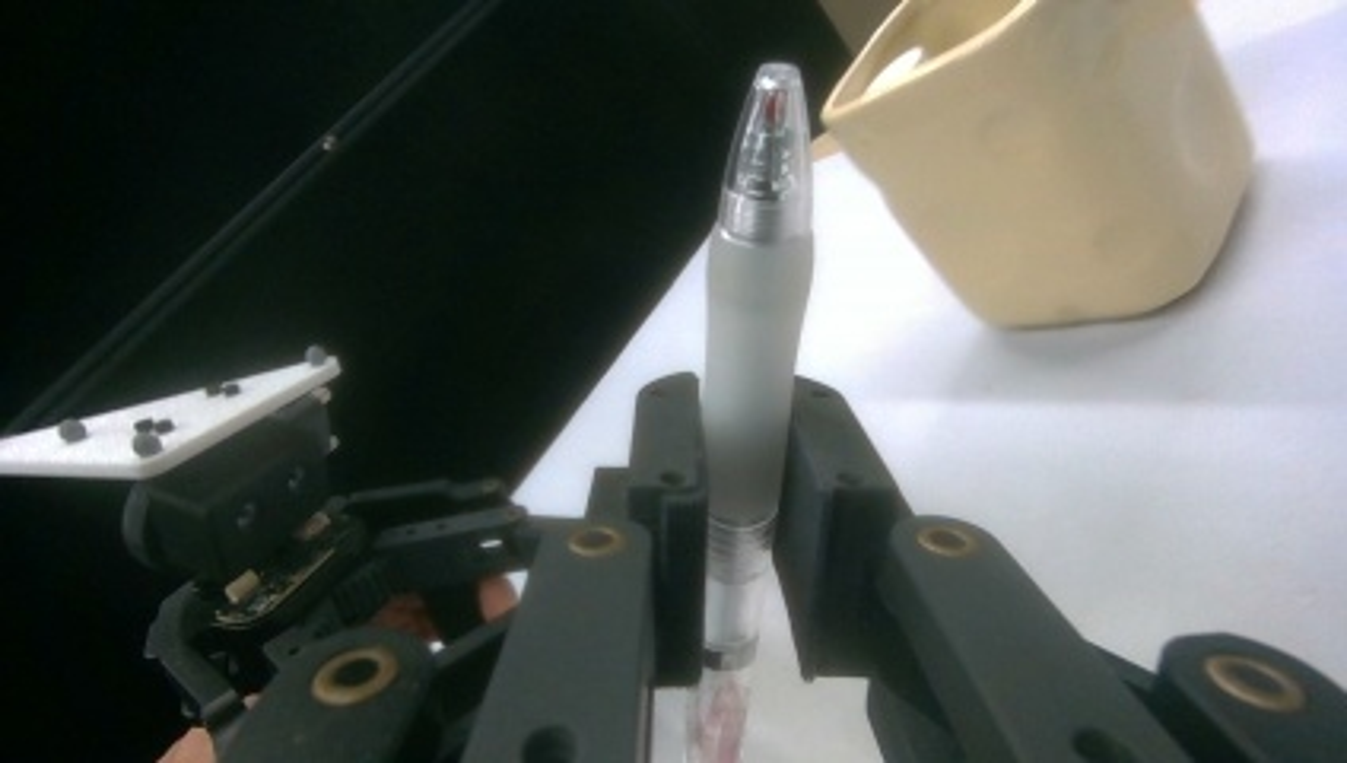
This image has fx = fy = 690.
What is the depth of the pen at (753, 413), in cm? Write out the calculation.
Real size ≈ 1.0 cm
Endpoints: (702, 411), (788, 415)
Size in pixels = √((788 − 702)² + (415 − 411)²) = 86 px
Depth = focal length × real size / size in pixels = 690 × 1.0 / 86 = 8.0 cm
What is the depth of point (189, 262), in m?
1.064
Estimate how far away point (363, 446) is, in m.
1.183
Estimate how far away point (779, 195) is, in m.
0.071
